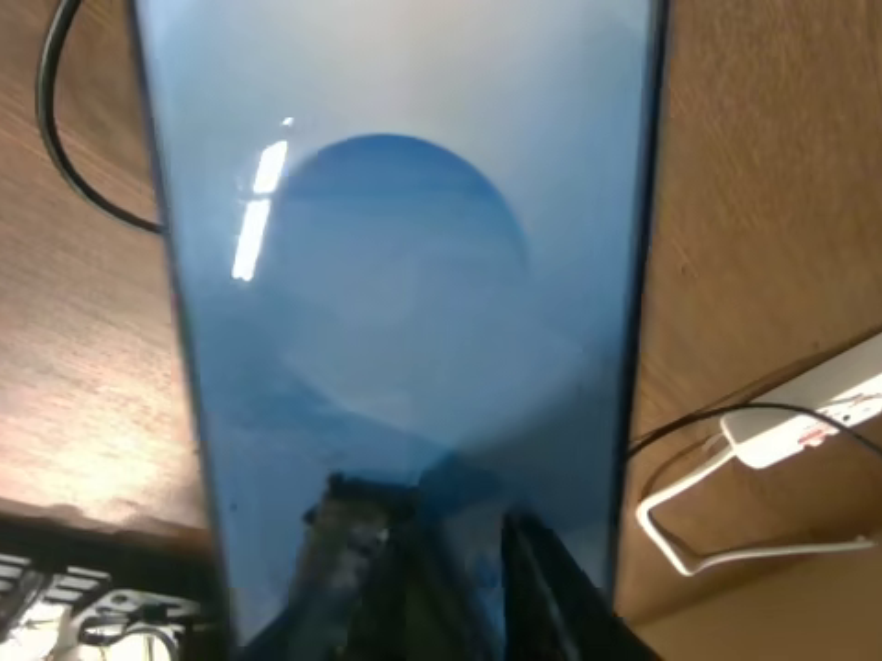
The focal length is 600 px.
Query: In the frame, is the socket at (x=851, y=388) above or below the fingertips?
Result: above
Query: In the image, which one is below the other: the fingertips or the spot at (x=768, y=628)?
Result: the spot at (x=768, y=628)
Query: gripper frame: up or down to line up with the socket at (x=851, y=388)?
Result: down
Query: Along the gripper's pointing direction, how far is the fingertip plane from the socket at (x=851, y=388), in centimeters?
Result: 24.8 cm
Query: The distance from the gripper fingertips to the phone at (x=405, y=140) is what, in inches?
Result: 2.4 in
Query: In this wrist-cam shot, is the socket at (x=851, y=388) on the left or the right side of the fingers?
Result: right
